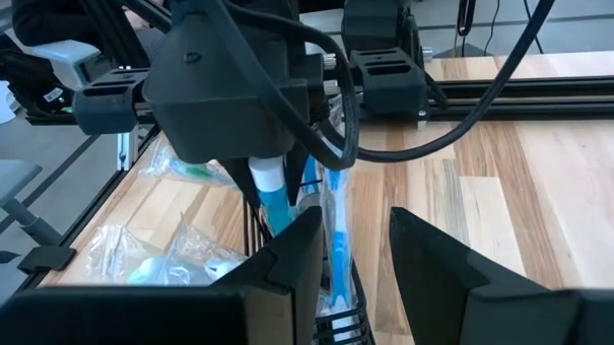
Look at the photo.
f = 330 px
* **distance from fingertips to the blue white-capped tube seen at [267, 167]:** 10.3 centimeters.
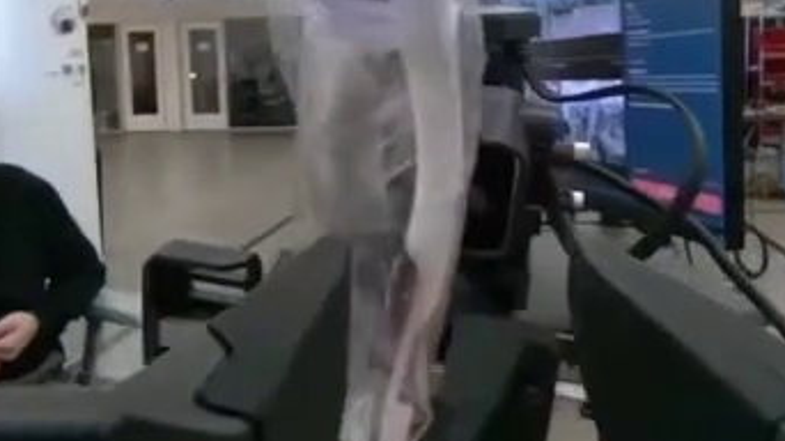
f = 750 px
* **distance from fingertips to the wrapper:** 3.3 centimeters.
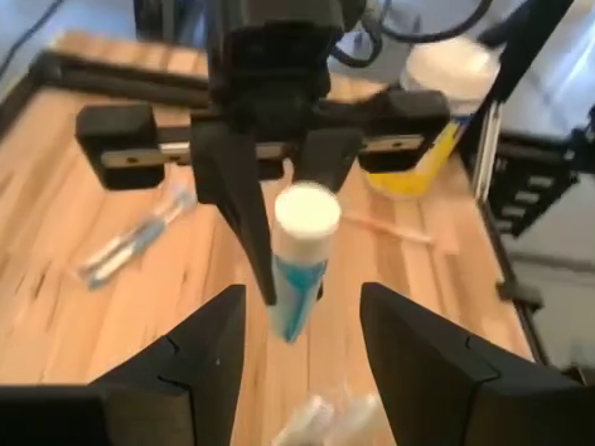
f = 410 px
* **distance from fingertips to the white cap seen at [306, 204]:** 3.9 centimeters.
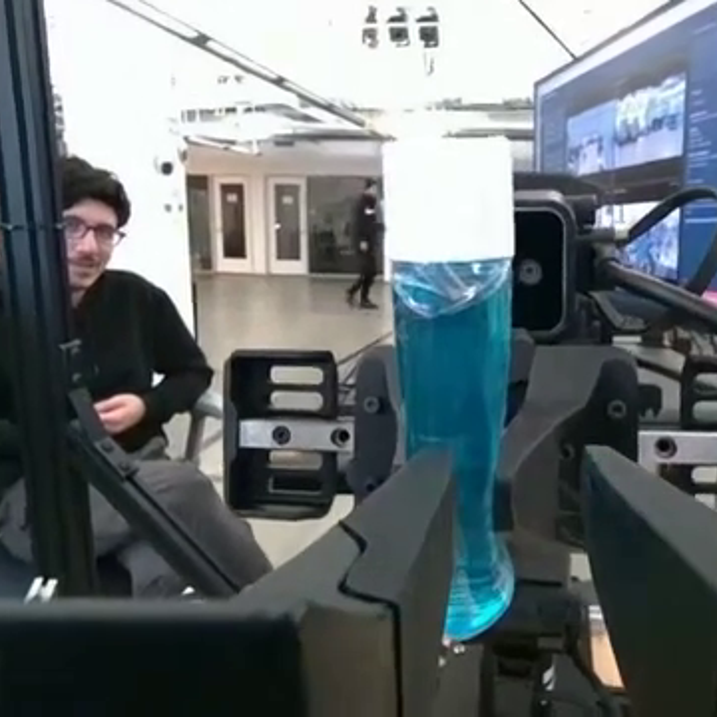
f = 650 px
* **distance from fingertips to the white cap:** 4.9 centimeters.
